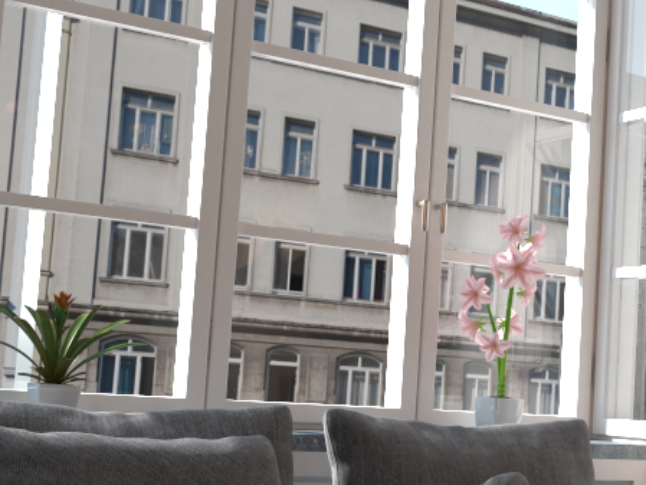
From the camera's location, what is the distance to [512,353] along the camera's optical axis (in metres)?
52.3

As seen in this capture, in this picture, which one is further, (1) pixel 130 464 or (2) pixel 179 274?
(2) pixel 179 274

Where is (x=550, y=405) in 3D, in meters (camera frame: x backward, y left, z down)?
(-51.79, -9.37, 6.72)

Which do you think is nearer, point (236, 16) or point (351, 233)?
point (236, 16)

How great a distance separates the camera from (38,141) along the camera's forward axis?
91.0 ft

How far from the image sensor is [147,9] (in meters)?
54.5

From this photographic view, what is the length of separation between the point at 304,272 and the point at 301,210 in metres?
2.61

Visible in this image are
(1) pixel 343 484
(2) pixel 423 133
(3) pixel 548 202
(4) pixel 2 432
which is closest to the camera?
(4) pixel 2 432

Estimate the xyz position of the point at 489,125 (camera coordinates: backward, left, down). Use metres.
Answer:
(-53.68, -7.08, -4.95)

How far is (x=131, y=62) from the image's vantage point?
5440cm

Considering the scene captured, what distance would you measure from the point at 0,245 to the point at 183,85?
33.9 feet

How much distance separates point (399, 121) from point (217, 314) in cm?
5074

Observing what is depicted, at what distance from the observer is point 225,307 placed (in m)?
3.62

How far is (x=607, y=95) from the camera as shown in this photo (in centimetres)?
432

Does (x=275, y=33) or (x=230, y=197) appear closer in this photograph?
(x=230, y=197)

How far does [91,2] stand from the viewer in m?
54.4

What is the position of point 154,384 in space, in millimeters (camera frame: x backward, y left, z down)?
(-52964, 6816, 5838)

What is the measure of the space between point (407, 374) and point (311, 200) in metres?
50.0

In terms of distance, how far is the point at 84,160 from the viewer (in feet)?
177

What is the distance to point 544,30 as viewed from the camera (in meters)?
54.0

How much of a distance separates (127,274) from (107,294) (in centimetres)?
115

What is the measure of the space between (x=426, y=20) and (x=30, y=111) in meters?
54.0

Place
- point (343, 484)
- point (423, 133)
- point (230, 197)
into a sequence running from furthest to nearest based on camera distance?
point (423, 133) → point (230, 197) → point (343, 484)
